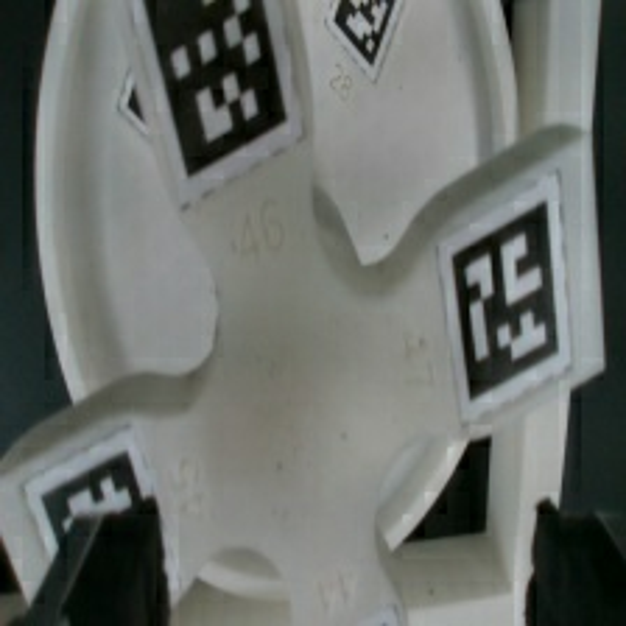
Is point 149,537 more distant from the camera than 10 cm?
No.
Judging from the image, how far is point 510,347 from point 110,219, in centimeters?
From point 510,347 to point 110,219 it is 16.7 cm.
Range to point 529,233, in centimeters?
Looking through the camera, point 529,233 is about 8.8 cm away.
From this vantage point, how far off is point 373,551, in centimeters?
Measured from the camera, point 373,551 is 10.0 cm away.
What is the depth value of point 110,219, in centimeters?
From the lens, point 110,219 is about 19.4 cm away.
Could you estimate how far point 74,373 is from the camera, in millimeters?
The distance from the camera to point 74,373 is 189 mm.
